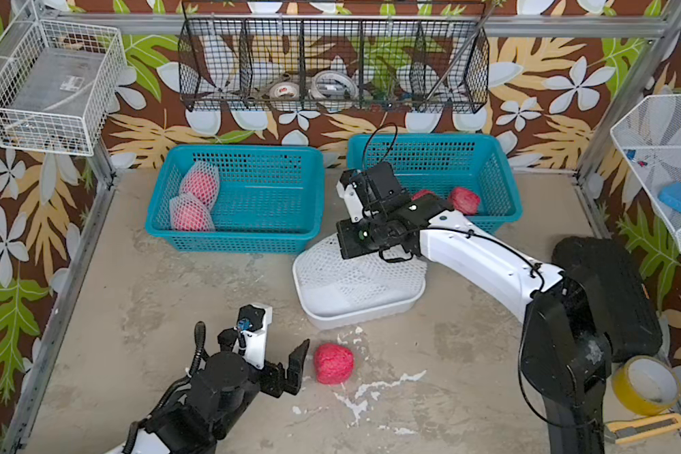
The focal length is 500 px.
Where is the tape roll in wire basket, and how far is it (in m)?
(280, 91), 0.980 m
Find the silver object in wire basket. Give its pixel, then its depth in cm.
(334, 86), 98.7 cm
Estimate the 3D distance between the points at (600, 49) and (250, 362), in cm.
92.0
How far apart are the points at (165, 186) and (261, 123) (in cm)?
26.1
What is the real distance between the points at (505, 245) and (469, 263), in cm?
4.7
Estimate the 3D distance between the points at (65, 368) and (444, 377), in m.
0.696
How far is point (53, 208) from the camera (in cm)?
104.2
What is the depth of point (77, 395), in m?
0.887
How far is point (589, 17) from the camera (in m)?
0.962
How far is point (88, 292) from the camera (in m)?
1.027
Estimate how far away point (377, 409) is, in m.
0.871
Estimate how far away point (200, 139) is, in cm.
119.5
